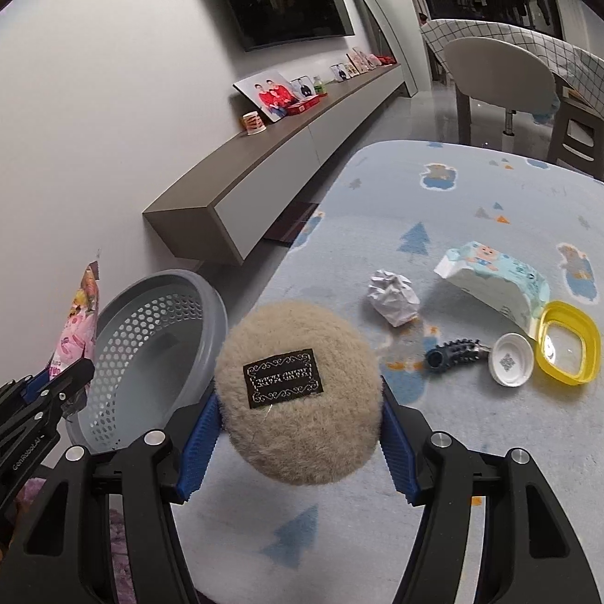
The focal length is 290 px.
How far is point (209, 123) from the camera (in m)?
0.842
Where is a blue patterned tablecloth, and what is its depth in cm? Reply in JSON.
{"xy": [528, 442], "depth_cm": 14.1}
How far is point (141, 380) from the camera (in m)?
0.422
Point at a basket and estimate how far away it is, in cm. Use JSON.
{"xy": [152, 335], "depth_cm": 42.1}
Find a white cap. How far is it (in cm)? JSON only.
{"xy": [512, 360], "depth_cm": 17.5}
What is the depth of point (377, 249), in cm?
29.0
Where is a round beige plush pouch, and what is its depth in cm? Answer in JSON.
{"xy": [301, 390], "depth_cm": 8.9}
